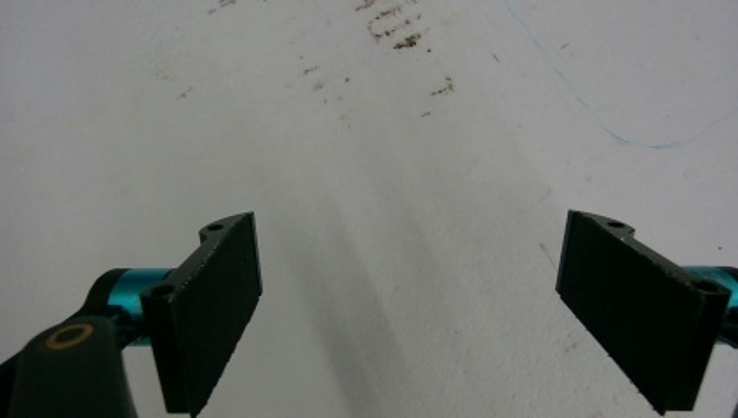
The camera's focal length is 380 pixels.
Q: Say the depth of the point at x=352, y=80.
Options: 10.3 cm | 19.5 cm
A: 19.5 cm
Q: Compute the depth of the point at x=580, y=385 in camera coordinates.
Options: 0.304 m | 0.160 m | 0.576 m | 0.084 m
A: 0.160 m
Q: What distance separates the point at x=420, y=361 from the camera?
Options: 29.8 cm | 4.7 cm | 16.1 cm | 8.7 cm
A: 16.1 cm
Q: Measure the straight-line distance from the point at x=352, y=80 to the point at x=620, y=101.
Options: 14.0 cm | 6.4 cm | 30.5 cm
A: 14.0 cm
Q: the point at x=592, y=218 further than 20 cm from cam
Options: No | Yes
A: No
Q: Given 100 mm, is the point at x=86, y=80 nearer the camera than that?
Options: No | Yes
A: No
